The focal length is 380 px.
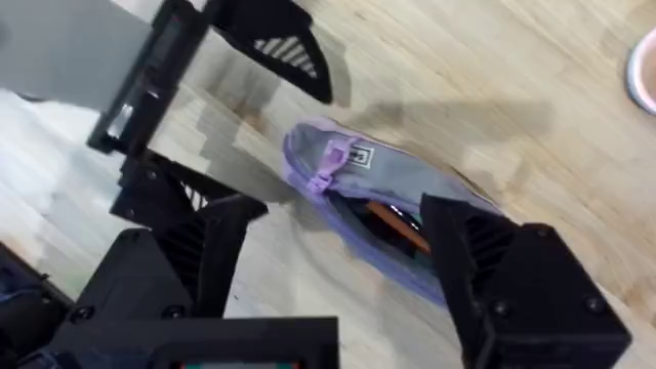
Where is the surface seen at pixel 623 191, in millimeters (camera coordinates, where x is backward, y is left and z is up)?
(-332, -258, -11)

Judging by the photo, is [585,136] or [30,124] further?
[30,124]

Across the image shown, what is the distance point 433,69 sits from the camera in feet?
1.127

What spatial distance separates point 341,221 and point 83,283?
1.062 feet

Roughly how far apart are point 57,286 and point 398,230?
0.389 metres

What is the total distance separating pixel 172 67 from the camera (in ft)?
0.715

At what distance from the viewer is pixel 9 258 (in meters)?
0.421

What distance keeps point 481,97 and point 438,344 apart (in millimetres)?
242

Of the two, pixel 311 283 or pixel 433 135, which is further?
pixel 311 283

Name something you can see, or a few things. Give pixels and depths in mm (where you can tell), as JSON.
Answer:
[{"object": "orange pen", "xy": [399, 226], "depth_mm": 326}, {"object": "bag", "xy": [379, 209]}]

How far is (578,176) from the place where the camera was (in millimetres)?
336

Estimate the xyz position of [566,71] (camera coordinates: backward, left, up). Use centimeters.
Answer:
(-32.9, -20.5, 9.5)

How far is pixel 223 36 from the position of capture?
0.253 metres

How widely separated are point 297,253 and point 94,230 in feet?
0.748

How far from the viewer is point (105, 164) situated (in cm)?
39.9

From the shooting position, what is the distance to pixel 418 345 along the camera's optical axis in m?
0.374

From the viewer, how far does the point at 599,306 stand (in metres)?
0.103
